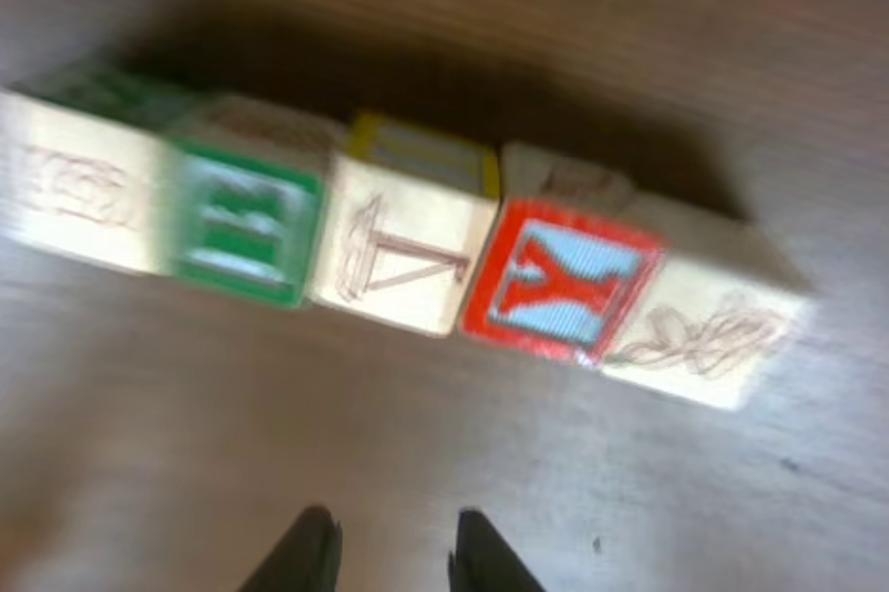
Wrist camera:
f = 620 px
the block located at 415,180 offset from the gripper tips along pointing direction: 1.6 inches
